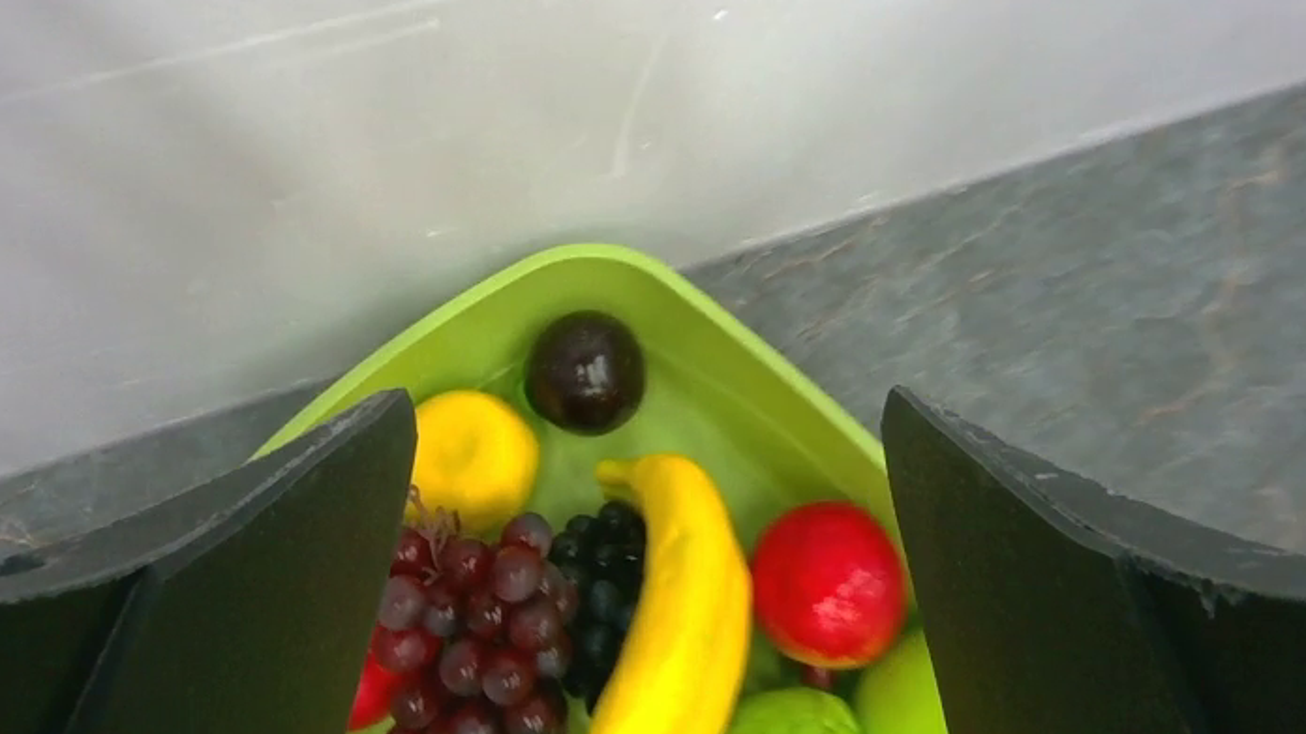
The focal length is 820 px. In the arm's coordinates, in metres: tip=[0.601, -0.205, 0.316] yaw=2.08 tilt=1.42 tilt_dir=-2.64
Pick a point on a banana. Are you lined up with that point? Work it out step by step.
Banana: at (665, 708)
Going straight down, the gripper lands at: (640, 609)
Offset right in the picture: about 0.009 m
Offset up in the picture: about -0.035 m
Picture right, in the arm's axes = (cos(yaw), sin(yaw)) = (cos(2.08), sin(2.08)) = (-0.487, 0.873)
Picture up, in the arm's axes = (-sin(yaw), cos(yaw)) = (-0.873, -0.487)
Move = offset right * picture right + offset up * picture up = 0.009 * (-0.487, 0.873) + (-0.035) * (-0.873, -0.487) = (0.026, 0.025) m
Target = tip + move = (0.601, -0.205) + (0.026, 0.025) = (0.627, -0.180) m
Length of the move = sqrt(0.026^2 + 0.025^2) = 0.036 m
Lined up (within 0.02 m)? 0.036 >= 0.02, so no
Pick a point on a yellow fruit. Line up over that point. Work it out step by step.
Yellow fruit: at (477, 453)
Going straight down, the gripper lands at: (640, 609)
Offset right in the picture: about -0.078 m
Offset up in the picture: about 0.077 m
Picture right, in the arm's axes = (cos(yaw), sin(yaw)) = (cos(2.08), sin(2.08)) = (-0.487, 0.873)
Picture up, in the arm's axes = (-sin(yaw), cos(yaw)) = (-0.873, -0.487)
Move = offset right * picture right + offset up * picture up = -0.078 * (-0.487, 0.873) + 0.077 * (-0.873, -0.487) = (-0.029, -0.106) m
Target = tip + move = (0.601, -0.205) + (-0.029, -0.106) = (0.572, -0.311) m
Length of the move = sqrt((-0.029)^2 + (-0.106)^2) = 0.110 m
Lined up to begin with (within 0.02 m)? 0.110 >= 0.02, so no
